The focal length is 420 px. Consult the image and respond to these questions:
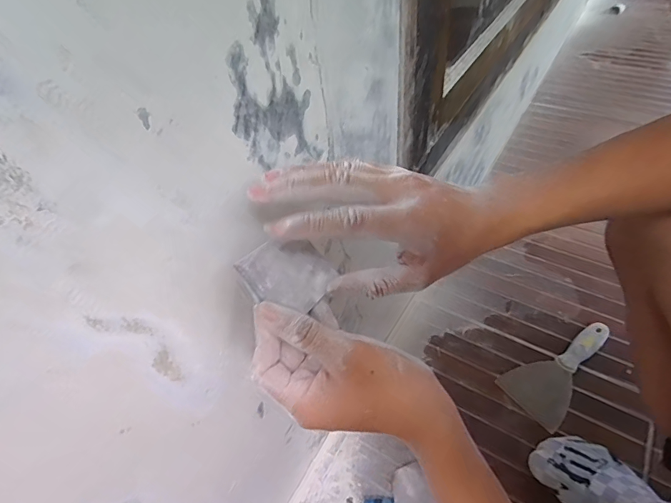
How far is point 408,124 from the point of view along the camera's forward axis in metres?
0.484

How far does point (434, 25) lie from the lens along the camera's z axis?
1.491 feet

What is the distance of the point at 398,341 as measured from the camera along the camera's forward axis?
717 millimetres

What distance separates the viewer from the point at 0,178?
0.157m

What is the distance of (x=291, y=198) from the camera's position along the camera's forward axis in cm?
24.6

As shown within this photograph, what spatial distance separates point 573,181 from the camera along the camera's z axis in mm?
292

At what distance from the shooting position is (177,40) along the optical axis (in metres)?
0.203

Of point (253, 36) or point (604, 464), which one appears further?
point (604, 464)

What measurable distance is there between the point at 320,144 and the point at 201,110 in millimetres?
130

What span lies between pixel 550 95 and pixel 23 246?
139.6 cm

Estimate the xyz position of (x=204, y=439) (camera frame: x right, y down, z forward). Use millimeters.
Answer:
(-105, 150, 332)

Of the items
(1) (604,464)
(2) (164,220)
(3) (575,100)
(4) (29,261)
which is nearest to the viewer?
(4) (29,261)

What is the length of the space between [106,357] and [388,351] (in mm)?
161

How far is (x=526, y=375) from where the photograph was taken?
0.667 metres

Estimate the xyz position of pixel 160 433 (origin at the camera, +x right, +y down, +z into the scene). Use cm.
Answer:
(-12.1, 12.6, 28.7)

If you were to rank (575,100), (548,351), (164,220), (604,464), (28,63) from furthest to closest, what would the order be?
1. (575,100)
2. (548,351)
3. (604,464)
4. (164,220)
5. (28,63)

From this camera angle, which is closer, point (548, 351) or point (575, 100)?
point (548, 351)

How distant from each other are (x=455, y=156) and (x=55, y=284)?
0.656m

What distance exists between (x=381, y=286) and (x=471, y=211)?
77mm

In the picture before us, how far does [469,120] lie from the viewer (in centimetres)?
71.7

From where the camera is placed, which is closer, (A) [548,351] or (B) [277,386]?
(B) [277,386]

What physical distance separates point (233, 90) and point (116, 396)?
0.628ft

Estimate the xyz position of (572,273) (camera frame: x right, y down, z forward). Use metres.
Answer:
(0.444, 0.041, 0.802)
